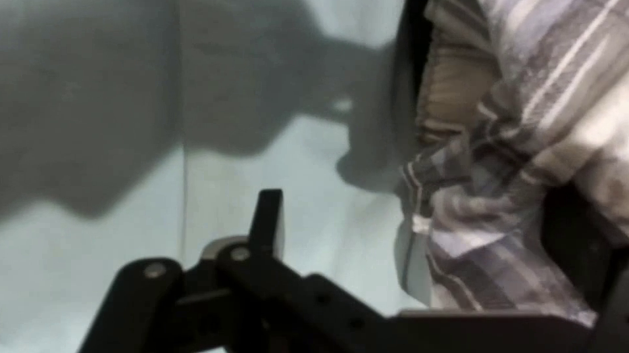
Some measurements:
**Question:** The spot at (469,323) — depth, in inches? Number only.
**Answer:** 3.7

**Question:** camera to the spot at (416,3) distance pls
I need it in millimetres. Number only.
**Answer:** 202

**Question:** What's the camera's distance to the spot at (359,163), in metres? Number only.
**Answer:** 0.238

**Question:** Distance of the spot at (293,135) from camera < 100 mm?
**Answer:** No

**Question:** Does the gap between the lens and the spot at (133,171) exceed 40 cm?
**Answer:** No

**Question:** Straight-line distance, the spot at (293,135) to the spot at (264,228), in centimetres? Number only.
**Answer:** 10.3

